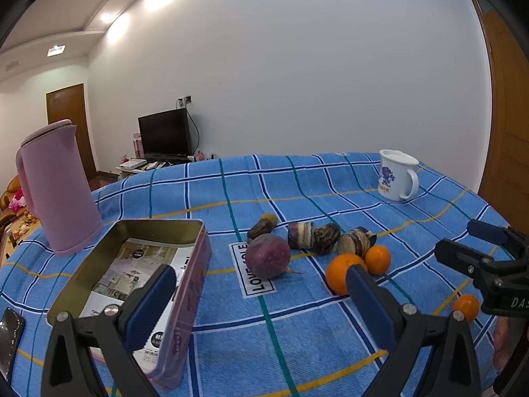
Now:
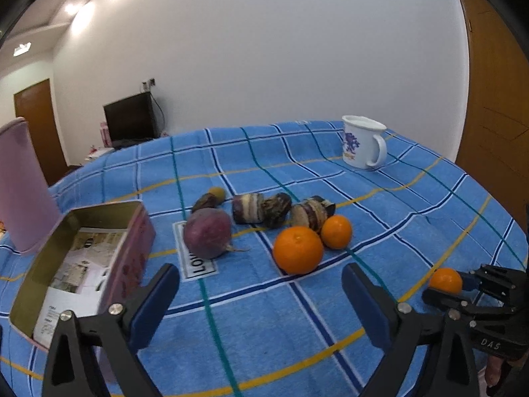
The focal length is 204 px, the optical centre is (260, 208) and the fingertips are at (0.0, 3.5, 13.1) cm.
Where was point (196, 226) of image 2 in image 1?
[262, 249]
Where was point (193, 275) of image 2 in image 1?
[252, 292]
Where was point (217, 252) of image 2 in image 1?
[276, 273]
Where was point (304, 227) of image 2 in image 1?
[353, 255]
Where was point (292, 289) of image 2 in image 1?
[341, 307]
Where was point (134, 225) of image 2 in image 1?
[198, 243]
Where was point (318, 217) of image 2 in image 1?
[363, 246]
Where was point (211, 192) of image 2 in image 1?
[267, 218]
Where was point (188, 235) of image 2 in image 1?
[254, 257]
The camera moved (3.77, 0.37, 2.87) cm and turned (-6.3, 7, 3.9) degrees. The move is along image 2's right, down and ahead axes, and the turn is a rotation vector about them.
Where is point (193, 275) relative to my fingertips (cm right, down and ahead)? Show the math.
Match in image 1: (252, 292)
Lens distortion: too large to triangulate
Estimated depth ~ 18.6 cm
Right of the camera ~ -6.6 cm
Down from the camera ~ 6.6 cm
Offset = (right, down, depth) - fingertips = (-6.6, 6.6, 18.6) - (0.0, 3.5, 13.1) = (-6.6, 3.1, 5.5) cm
Between the fingers? no
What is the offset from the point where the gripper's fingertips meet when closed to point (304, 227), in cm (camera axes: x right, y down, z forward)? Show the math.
Match in image 1: (353, 255)
Lens distortion: too large to triangulate
Estimated depth ~ 19.2 cm
Right of the camera = (x - centre x) * depth / focal length = (304 - 260) * 19.2 / 204 = 4.1 cm
Down from the camera = (y - centre y) * depth / focal length = (227 - 208) * 19.2 / 204 = 1.8 cm
Offset = (right, down, depth) - fingertips = (4.1, 1.8, 19.2) - (0.0, 3.5, 13.1) = (4.1, -1.7, 6.1) cm
Between the fingers? no
